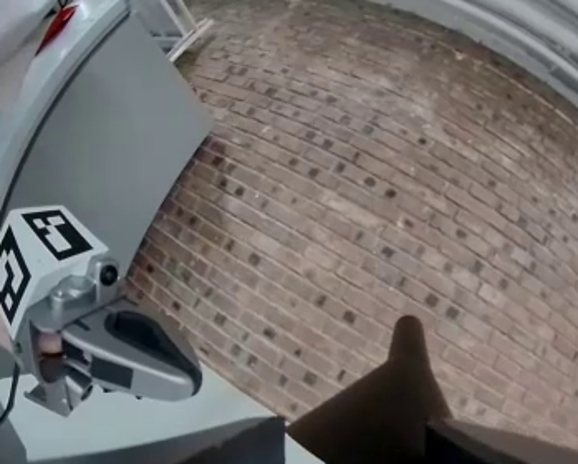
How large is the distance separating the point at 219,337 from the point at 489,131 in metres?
1.24

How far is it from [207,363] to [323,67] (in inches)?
48.33

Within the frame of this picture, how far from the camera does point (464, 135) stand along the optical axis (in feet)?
2.56

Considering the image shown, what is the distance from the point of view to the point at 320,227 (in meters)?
0.81

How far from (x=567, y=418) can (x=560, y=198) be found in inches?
34.47

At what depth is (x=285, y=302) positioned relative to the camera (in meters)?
0.78

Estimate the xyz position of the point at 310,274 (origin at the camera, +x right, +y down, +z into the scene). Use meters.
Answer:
(0.065, 0.132, 0.784)

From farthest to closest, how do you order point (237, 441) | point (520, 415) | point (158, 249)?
point (158, 249) > point (520, 415) > point (237, 441)

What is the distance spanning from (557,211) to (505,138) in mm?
345

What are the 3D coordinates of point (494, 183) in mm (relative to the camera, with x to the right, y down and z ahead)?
(697, -211, 705)

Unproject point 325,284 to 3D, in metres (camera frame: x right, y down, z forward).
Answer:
(0.110, 0.161, 0.763)

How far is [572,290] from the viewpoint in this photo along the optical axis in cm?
52.1

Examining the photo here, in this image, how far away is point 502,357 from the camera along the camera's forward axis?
0.54 metres

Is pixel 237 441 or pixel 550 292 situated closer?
pixel 237 441

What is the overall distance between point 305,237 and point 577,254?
1.02 metres

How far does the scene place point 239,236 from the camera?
885 mm

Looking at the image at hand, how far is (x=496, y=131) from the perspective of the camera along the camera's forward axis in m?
0.75

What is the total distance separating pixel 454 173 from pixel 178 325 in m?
1.11

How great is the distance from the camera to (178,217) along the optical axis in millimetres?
979

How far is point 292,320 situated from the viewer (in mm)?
762

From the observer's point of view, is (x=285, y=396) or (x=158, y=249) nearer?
(x=285, y=396)

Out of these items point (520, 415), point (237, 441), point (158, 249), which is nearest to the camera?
point (237, 441)

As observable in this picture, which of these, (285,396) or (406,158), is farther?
(406,158)
